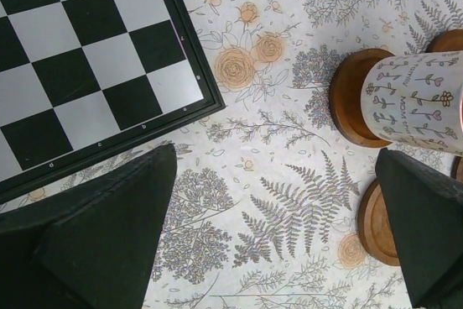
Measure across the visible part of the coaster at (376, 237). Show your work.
Actual span ≈ 8.1 cm
Edge pixels: (365, 192), (382, 262)
Span in pixels = √((382 - 365)² + (262 - 192)²) = 72 px
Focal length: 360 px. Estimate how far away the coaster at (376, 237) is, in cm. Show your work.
Distance from the camera = focal length × actual span / span in pixels = 360 × 8.1 / 72 = 40.5 cm
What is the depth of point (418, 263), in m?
0.110
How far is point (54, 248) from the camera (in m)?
0.069
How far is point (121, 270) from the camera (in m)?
0.099
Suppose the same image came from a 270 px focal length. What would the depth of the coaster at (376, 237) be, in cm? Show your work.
Distance from the camera = focal length × actual span / span in pixels = 270 × 8.1 / 72 = 30.4 cm
